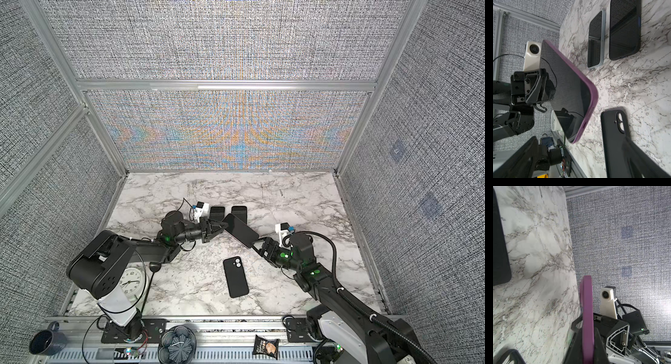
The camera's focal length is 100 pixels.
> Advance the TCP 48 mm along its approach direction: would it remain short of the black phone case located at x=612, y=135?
Yes.
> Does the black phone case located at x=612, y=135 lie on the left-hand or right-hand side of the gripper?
right
